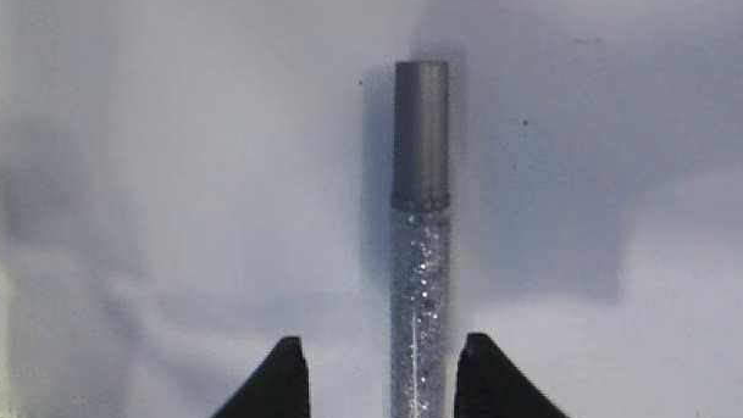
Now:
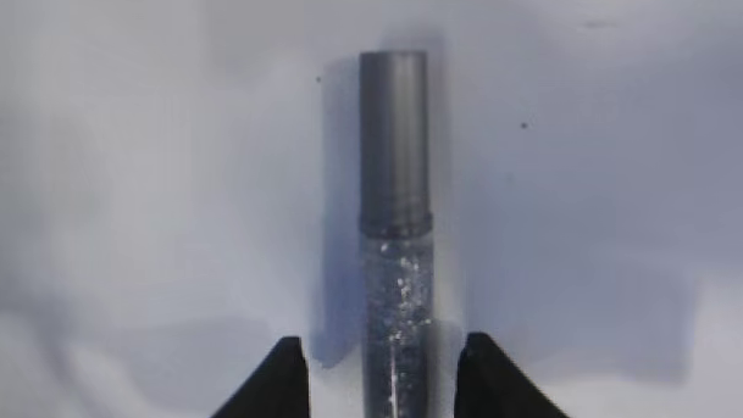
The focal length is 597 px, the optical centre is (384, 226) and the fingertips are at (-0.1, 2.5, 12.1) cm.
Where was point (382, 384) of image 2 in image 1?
[405, 333]
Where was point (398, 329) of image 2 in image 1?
[420, 286]
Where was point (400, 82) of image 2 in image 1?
[427, 84]
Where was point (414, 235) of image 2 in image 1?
[435, 209]
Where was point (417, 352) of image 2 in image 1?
[436, 306]
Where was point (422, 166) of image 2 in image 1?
[443, 153]
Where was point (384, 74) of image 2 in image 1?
[415, 78]
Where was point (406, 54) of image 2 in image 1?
[433, 62]
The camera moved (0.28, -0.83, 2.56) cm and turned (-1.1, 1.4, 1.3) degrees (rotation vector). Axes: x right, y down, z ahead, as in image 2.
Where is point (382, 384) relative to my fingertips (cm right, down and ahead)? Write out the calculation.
Same point in image 1: (405, 333)
Lens distortion: small
Corrected for the turn = (405, 333) rotated by (1.1, -1.4, -1.3) degrees = (393, 321)
Disparity in y = 321 - 384 = -63 px
Pixels from centre = 321 - 226 = 95 px
Depth = (focal length * move down - pixels from centre * move ahead) / disparity = (597 * (-0.83) - 95 * 2.56) / (-63) = (-495.51 - 243.2) / (-63) = -738.71 / (-63) = 11.7 cm
Right of the camera = (x - centre x) * depth / focal length = (382 - 384) * 11.7 / 597 = 0.0 cm
Down from the camera = (y - centre y) * depth / focal length = (384 - 226) * 11.7 / 597 = 3.1 cm
From the fingertips = (right, down, depth) - fingertips = (0.0, 3.1, 11.7) - (-0.1, 2.5, 12.1) = (0.1, 0.6, -0.4) cm
If I closed now, would that point be between the fingertips? yes
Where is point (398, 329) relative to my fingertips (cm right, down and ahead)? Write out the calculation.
Same point in image 1: (420, 286)
Lens distortion: small
Corrected for the turn = (420, 286) rotated by (1.1, -1.4, -1.3) degrees = (407, 274)
Disparity in y = 274 - 329 = -55 px
Pixels from centre = 274 - 226 = 48 px
Depth = (focal length * move down - pixels from centre * move ahead) / disparity = (597 * (-0.83) - 48 * 2.56) / (-55) = (-495.51 - 122.88) / (-55) = -618.39 / (-55) = 11.2 cm
Right of the camera = (x - centre x) * depth / focal length = (398 - 384) * 11.2 / 597 = 0.3 cm
Down from the camera = (y - centre y) * depth / focal length = (329 - 226) * 11.2 / 597 = 1.9 cm
From the fingertips = (right, down, depth) - fingertips = (0.3, 1.9, 11.2) - (-0.1, 2.5, 12.1) = (0.4, -0.6, -0.9) cm
If I closed now, would that point be between the fingertips? yes
